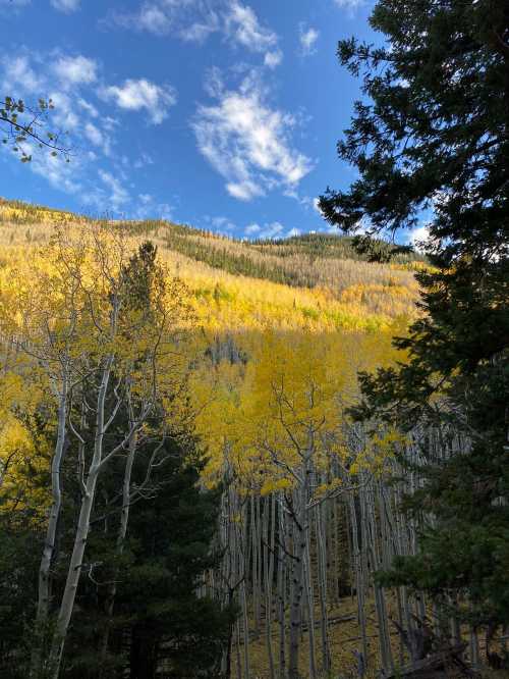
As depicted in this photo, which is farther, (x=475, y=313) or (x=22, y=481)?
(x=22, y=481)

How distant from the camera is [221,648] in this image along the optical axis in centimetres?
962

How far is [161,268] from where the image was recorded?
934cm

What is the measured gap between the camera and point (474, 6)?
4.09 metres

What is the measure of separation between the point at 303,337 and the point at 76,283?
18.6 ft

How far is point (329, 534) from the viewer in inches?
821

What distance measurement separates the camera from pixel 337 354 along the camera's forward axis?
1873 cm

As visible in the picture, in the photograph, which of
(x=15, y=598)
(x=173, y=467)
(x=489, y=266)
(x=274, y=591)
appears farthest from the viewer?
(x=274, y=591)

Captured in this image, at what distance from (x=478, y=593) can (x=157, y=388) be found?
737cm

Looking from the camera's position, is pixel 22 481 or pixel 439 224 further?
pixel 22 481

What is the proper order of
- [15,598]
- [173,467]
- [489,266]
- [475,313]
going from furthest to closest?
[173,467] > [15,598] > [489,266] > [475,313]

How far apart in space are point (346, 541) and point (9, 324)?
25.0m

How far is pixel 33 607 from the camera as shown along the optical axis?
8.13m

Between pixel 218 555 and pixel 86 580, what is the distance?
11.0ft

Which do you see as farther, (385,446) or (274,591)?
(274,591)

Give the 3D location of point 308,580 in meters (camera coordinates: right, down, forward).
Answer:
(1.65, 7.31, 11.92)

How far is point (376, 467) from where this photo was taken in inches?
414

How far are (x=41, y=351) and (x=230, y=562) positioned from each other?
11.0 meters

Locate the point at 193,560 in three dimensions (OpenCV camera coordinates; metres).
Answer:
(-1.58, 5.74, 10.23)

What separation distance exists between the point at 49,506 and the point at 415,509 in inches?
382

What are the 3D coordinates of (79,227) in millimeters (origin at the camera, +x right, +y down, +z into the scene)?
(-3684, -2352, 8289)

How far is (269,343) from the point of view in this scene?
390 inches

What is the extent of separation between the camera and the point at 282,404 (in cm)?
967
